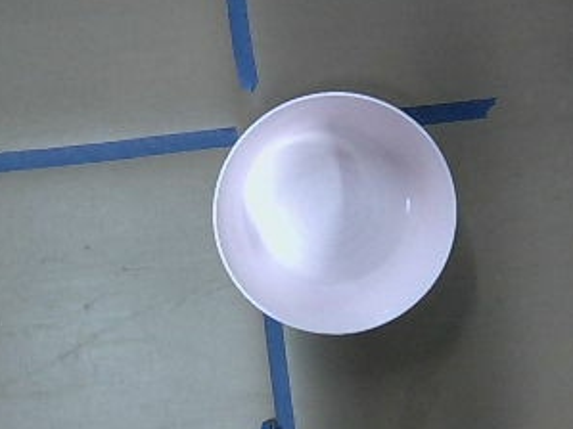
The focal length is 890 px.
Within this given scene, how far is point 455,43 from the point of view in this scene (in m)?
0.469

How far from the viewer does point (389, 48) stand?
18.46 inches

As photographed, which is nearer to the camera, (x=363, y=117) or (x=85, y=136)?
(x=363, y=117)

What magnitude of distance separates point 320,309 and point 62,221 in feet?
0.485

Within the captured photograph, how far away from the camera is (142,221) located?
18.95 inches

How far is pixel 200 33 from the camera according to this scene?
1.535 feet

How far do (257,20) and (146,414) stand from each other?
225mm

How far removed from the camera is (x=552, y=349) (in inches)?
19.30

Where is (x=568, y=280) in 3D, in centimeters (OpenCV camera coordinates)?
(15.5, 3.6, 48.5)

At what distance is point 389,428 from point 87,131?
0.234 m

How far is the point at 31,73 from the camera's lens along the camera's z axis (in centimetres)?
47.1

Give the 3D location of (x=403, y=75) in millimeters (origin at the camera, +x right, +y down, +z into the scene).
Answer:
(62, -73, 471)

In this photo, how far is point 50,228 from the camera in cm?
48.2

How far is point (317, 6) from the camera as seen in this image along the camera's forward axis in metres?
0.466

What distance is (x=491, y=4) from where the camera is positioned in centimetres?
46.6

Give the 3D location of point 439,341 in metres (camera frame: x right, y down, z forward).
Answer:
(0.085, 0.071, 0.490)

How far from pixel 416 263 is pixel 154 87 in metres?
0.165

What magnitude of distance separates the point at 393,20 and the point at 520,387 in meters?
0.215

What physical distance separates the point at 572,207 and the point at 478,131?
0.220ft

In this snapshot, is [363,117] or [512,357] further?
[512,357]
